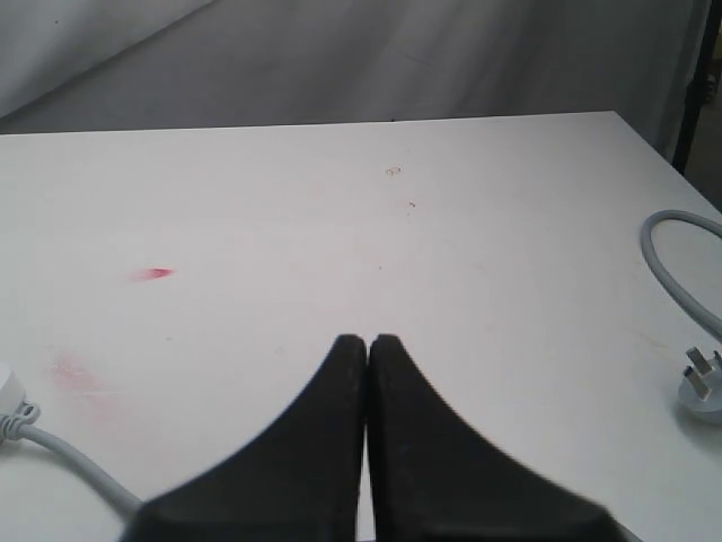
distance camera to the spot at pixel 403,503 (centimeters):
5.7
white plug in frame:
YES
